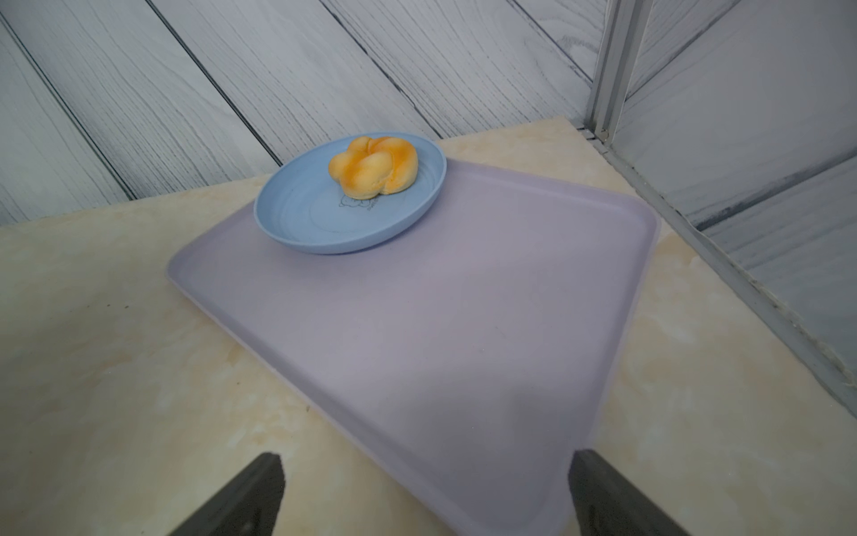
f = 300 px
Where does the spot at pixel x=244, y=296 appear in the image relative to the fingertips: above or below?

above

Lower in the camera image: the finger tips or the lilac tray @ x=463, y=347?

the finger tips

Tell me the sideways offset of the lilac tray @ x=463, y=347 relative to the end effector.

23 millimeters to the right

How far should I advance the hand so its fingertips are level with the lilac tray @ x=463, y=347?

about 89 millimeters

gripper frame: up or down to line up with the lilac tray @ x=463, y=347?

down

